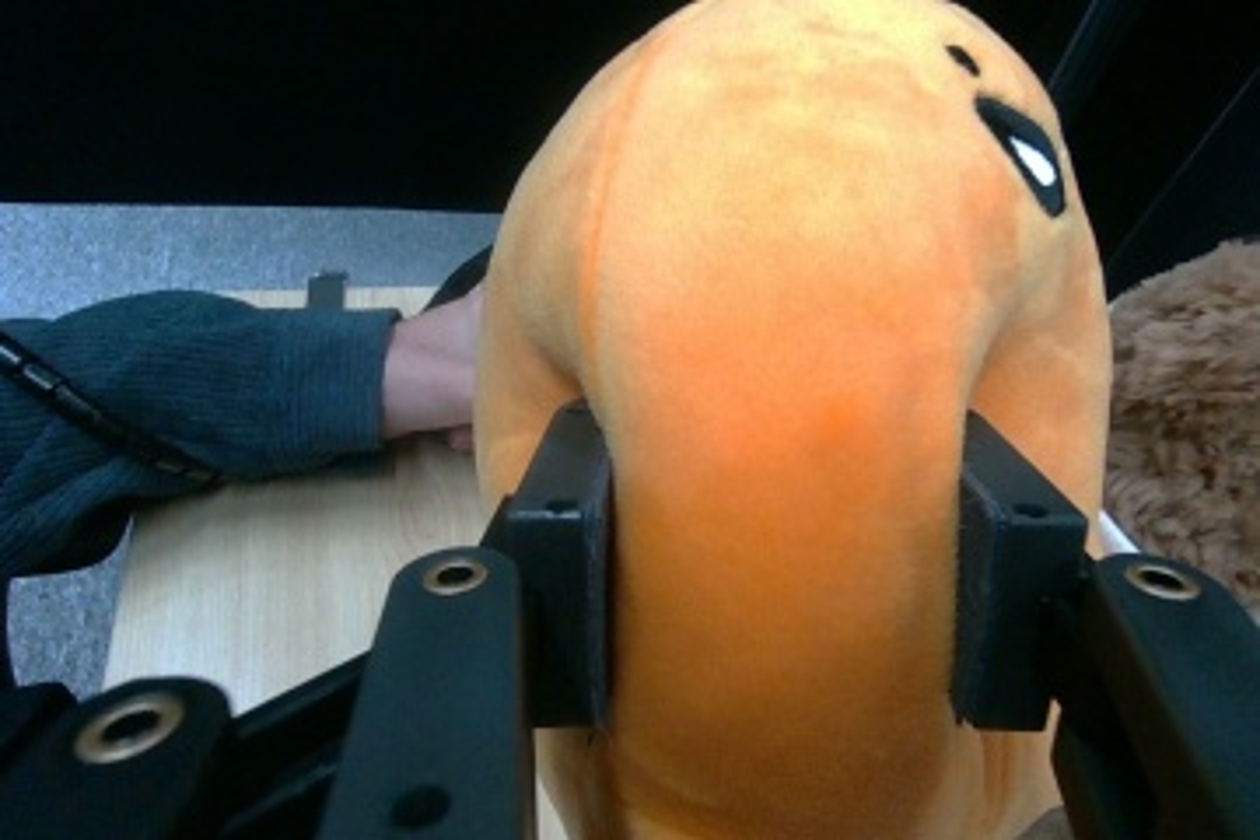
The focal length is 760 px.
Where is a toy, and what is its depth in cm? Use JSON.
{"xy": [785, 369], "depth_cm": 7.9}
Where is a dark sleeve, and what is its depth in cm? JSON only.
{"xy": [138, 411], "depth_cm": 30.6}
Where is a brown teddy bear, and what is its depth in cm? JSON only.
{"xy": [1258, 456], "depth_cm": 17.9}
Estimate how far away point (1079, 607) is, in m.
0.07
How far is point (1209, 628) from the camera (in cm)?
6.4
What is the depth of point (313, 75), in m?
1.18
